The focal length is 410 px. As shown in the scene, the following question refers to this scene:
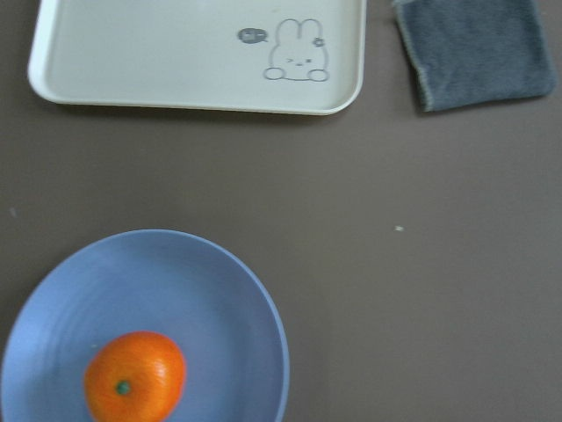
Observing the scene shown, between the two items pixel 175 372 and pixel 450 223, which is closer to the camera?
pixel 175 372

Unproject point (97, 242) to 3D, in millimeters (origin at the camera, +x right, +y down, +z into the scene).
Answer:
(-150, 26, 329)

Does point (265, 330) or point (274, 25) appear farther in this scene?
point (274, 25)

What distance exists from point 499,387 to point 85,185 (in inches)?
15.69

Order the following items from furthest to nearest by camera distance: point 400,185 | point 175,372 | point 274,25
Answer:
point 274,25 > point 400,185 > point 175,372

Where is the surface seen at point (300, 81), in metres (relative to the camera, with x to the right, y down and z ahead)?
(0.017, -0.120, 0.380)

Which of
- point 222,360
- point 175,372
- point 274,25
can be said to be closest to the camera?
point 175,372

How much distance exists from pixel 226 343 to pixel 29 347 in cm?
15.9

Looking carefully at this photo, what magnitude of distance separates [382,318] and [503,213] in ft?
0.468

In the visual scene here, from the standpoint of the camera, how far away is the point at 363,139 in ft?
1.222

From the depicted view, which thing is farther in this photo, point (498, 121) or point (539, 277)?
point (498, 121)

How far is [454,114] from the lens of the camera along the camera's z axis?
374 mm

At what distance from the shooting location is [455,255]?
1.161 ft

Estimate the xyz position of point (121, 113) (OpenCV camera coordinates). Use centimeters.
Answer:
(-15.0, -9.0, 38.0)

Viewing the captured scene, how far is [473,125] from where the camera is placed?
372mm

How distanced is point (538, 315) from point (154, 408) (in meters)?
0.319

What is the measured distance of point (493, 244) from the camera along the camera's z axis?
0.355 metres

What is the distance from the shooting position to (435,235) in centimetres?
35.7

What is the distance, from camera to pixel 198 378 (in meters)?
0.339

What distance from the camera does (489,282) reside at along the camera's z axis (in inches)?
13.74

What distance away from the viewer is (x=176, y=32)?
39.0 centimetres

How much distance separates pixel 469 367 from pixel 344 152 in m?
0.211

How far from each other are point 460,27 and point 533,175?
0.495ft
